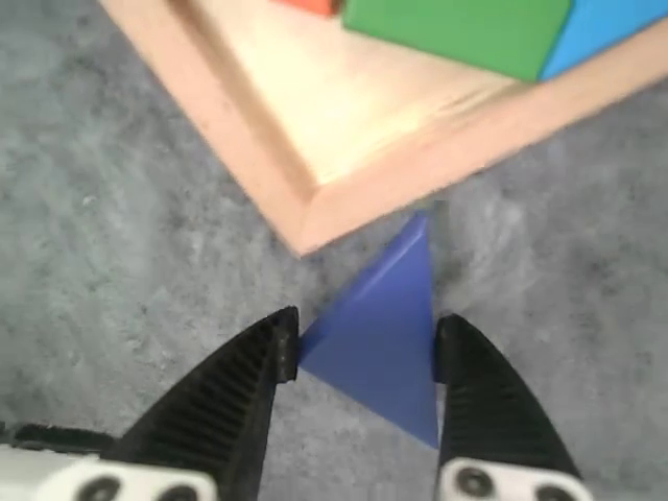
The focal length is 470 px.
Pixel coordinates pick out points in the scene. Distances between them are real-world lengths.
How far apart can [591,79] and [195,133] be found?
3.20 inches

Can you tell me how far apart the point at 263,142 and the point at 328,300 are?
0.048m

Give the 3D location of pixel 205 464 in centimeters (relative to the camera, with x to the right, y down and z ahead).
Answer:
(-2.1, 3.7, 8.0)

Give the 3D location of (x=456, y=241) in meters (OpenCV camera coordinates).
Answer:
(0.031, -0.001, 0.116)

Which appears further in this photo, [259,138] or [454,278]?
[454,278]

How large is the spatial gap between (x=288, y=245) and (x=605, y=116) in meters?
0.076

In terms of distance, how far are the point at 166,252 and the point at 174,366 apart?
0.041 meters

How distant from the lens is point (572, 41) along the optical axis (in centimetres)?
8.2

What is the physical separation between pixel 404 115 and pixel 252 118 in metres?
0.032

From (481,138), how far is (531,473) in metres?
0.060

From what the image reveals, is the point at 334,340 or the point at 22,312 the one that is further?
the point at 22,312

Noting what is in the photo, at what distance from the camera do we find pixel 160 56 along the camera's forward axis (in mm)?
92

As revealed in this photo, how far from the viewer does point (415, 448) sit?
15.5cm

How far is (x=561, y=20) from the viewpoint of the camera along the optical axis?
0.265ft

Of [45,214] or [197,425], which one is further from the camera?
[45,214]

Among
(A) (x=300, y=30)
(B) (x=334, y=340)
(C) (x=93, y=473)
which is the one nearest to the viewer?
(C) (x=93, y=473)

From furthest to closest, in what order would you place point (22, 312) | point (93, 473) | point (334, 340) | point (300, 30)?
point (22, 312) > point (334, 340) > point (300, 30) > point (93, 473)

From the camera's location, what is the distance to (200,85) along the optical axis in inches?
3.70

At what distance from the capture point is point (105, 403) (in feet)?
0.507

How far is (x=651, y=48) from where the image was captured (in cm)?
8.5

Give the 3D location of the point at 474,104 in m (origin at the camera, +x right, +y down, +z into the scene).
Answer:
(0.030, -0.029, 0.098)

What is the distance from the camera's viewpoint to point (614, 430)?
14.4cm

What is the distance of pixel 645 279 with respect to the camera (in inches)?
4.63
